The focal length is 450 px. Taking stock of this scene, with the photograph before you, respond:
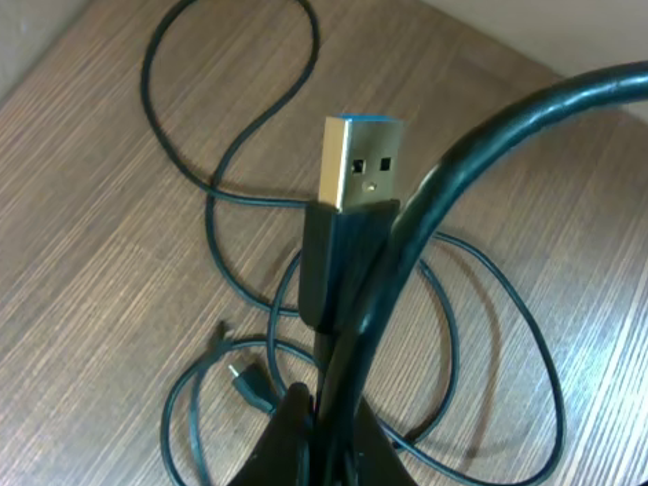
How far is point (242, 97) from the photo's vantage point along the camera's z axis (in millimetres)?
368

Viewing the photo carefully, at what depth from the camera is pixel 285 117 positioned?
36.6cm

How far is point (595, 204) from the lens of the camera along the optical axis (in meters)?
0.368

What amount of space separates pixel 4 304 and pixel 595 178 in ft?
1.545

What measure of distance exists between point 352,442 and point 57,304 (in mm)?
318

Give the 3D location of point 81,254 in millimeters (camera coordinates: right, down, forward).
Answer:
(-178, 8, 328)

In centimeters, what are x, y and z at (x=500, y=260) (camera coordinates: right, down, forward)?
(13.9, 1.4, 35.0)

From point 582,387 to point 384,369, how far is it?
0.496 ft

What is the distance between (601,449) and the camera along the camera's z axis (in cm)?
32.2

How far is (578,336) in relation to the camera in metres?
0.340

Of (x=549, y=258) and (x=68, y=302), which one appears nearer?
(x=68, y=302)

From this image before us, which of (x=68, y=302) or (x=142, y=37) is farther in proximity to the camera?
(x=142, y=37)

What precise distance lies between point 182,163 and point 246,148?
0.052m

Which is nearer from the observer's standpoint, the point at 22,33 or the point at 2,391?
the point at 2,391

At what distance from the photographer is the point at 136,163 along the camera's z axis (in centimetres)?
34.8

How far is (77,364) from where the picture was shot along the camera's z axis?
310mm

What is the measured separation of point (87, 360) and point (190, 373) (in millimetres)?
72

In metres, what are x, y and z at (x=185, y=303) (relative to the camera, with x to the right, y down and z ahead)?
(-0.101, 0.044, 0.325)

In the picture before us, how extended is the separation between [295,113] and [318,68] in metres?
0.048

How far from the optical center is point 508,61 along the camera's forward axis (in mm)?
396

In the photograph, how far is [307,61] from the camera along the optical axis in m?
0.381
